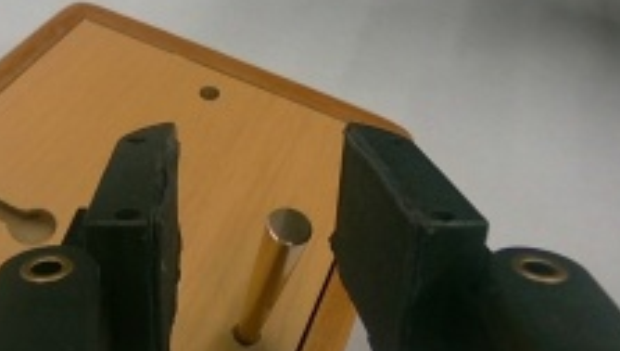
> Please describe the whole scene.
Two dark gripper fingers reach into view with a shiny cylindrical metal peg between them. The peg stands in a hole in a light wooden board that has a darker wooden edge, another round hole and a cutout at the left. Beyond the board is a plain pale grey surface.
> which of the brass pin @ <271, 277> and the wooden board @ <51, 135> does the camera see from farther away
wooden board
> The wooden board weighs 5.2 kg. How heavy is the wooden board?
5.2 kg
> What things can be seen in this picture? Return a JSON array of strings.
["two dark gripper fingers", "shiny metal peg", "wooden board with a darker wooden edge", "round hole in the board", "keyhole-like cutout in the board", "pale grey surface"]
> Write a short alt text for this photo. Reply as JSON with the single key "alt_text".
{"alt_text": "Two dark gripper fingers on either side of a shiny metal peg standing in a hole in a wooden board"}
